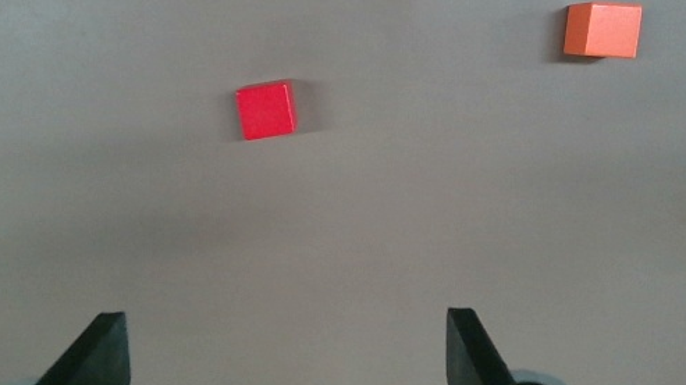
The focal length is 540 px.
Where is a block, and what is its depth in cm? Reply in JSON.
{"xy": [603, 28], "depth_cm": 49.6}
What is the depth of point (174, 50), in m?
0.546
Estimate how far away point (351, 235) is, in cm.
57.9
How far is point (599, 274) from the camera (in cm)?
58.6
